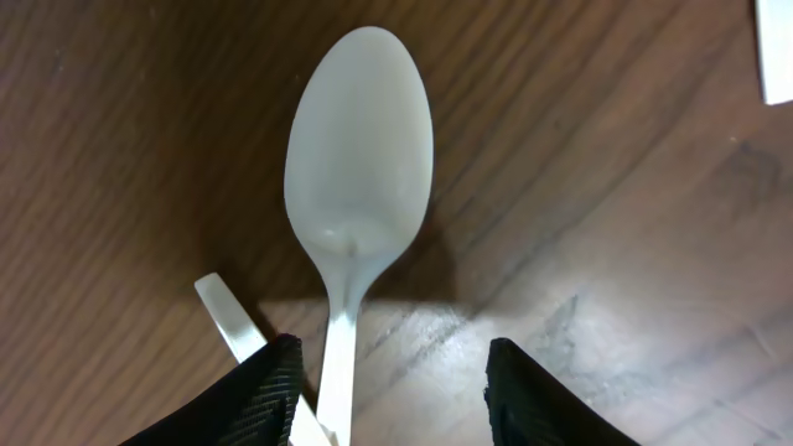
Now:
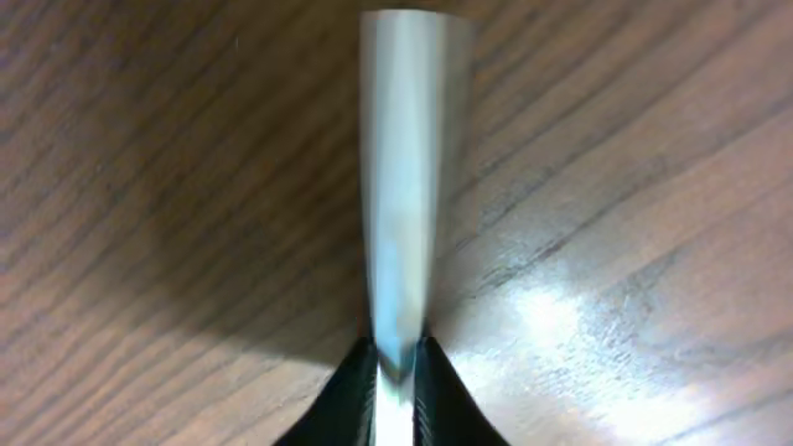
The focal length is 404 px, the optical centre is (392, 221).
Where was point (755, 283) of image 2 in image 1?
[651, 313]
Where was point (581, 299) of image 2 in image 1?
hidden
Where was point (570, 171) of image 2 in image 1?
[475, 251]
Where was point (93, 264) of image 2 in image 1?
[154, 360]
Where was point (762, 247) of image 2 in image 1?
[645, 284]
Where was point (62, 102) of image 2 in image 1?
[129, 255]
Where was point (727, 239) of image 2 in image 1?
[615, 283]
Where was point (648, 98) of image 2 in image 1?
[517, 193]
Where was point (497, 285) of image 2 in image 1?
[443, 341]
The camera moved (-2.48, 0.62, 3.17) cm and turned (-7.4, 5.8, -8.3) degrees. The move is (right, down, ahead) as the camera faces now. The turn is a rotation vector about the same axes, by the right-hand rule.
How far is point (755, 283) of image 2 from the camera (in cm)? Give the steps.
Match in image 1: (651, 313)
Lens distortion: small
Without the rotation = (651, 313) rotated by (7.4, -5.8, 8.3) degrees = (580, 287)
Parallax in x = 580 - 755 = -175 px
Pixels from centre = 580 - 392 = 188 px
Depth = (focal length * move right - pixels from centre * move ahead) / parallax = (404 * (-2.48) - 188 * 3.17) / (-175) = (-1001.92 - 595.96) / (-175) = -1597.88 / (-175) = 9.1 cm
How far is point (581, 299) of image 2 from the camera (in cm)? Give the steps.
Match in image 1: hidden, so can't triangulate
Estimated depth ~ 9.2 cm
